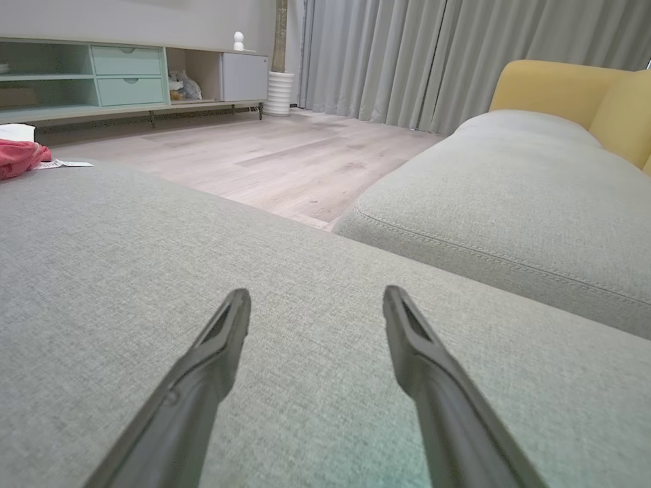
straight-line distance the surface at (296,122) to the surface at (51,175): 286.2 centimetres.
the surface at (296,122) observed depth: 301.6 centimetres.
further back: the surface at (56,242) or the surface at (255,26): The surface at (255,26).
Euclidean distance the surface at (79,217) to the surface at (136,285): 11.7 centimetres.
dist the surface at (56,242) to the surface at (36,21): 232.8 centimetres.
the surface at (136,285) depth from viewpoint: 17.4 centimetres.
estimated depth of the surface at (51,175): 33.1 centimetres.
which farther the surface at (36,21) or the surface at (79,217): The surface at (36,21).
